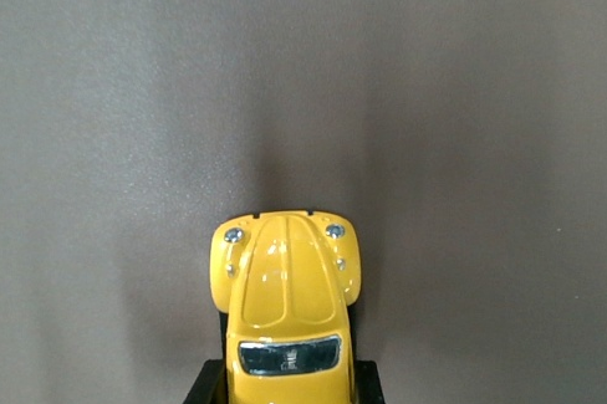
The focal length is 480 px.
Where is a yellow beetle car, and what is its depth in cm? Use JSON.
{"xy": [284, 266], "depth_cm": 13.6}
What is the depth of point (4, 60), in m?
0.149
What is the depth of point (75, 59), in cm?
15.1
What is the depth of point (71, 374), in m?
0.167
